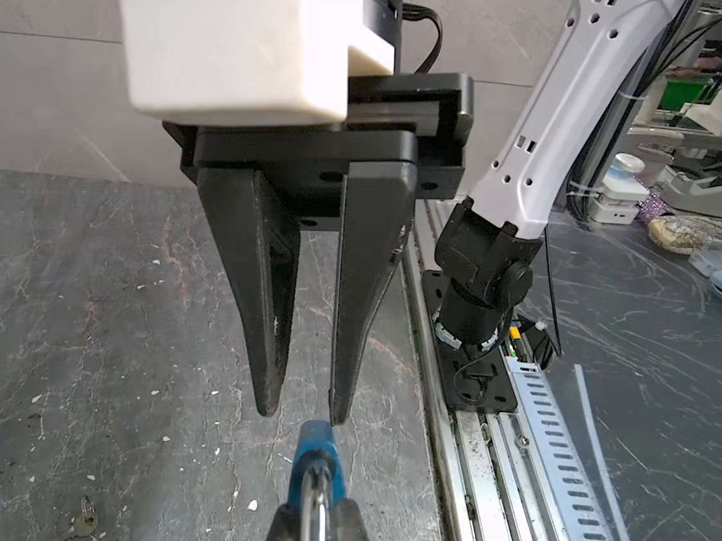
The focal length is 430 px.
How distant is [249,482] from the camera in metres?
0.347

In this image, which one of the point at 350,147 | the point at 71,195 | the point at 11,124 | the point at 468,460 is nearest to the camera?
the point at 350,147

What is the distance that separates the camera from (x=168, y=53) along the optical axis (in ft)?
0.213

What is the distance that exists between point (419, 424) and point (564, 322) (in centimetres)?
25.0

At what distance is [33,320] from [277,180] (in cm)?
44.7

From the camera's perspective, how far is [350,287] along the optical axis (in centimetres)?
13.6

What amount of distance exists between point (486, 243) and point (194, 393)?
30.4 cm

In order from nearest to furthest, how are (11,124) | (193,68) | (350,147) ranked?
(193,68) < (350,147) < (11,124)

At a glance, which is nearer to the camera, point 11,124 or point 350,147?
point 350,147

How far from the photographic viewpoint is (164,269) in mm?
527

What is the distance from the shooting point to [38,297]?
46.0 cm

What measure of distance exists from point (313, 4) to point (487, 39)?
2.197ft

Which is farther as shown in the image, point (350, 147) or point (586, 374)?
point (586, 374)

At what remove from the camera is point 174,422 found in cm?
37.7

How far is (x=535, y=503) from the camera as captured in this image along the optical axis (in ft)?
1.232

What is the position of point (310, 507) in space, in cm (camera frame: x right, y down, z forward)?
(-1.0, 4.3, 8.3)

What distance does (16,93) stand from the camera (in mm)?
639

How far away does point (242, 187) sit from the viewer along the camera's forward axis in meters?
0.132

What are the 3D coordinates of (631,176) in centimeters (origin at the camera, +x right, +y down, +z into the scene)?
(43.7, -14.2, 76.6)

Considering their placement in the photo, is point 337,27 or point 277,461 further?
point 277,461

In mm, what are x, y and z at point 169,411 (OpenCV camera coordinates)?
(-179, 122, 383)

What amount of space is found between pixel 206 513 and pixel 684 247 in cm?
73.6

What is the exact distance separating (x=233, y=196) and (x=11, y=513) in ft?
1.117
